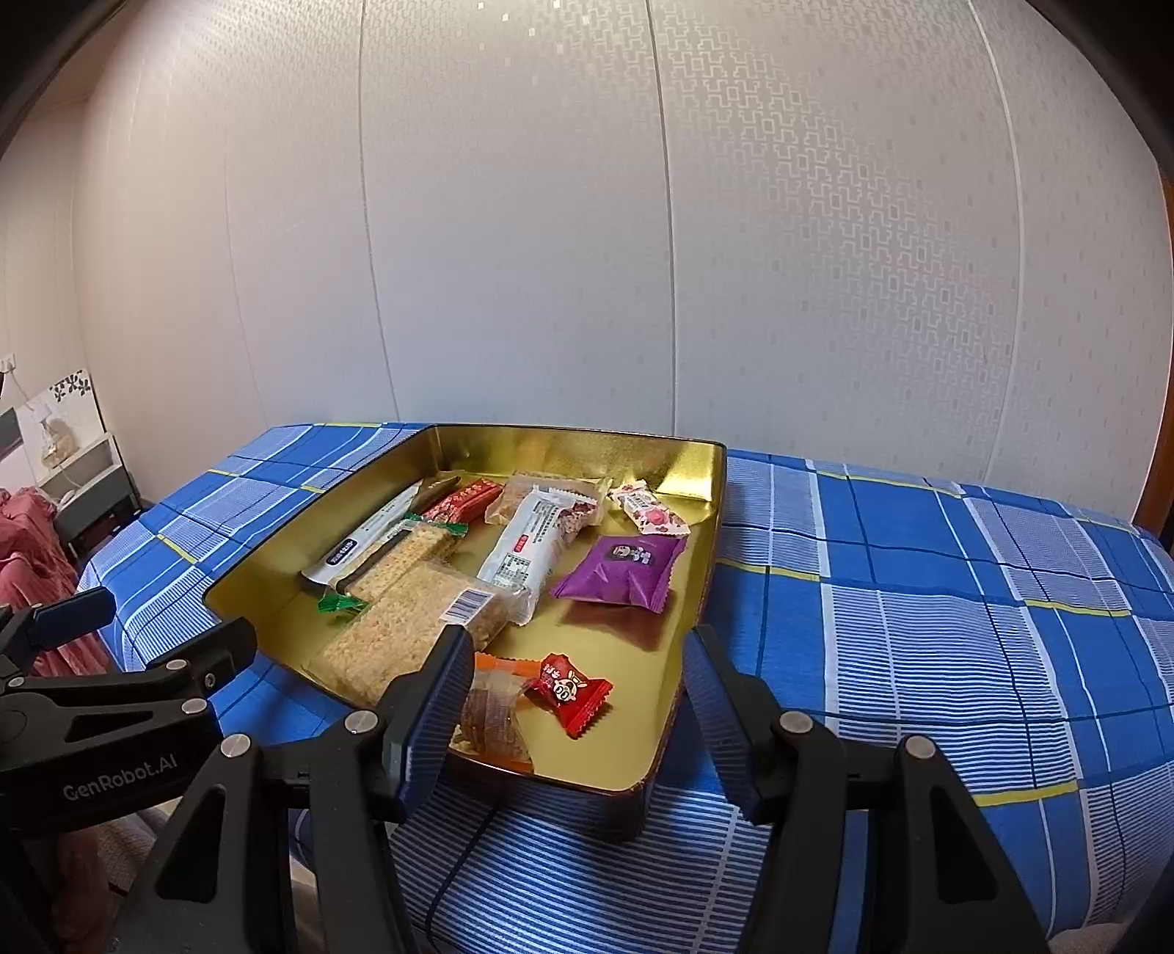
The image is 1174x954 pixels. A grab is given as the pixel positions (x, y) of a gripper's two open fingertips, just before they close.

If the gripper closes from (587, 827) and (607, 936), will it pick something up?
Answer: No

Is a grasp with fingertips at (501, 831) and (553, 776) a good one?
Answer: Yes

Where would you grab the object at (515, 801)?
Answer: [[555, 773], [572, 857]]

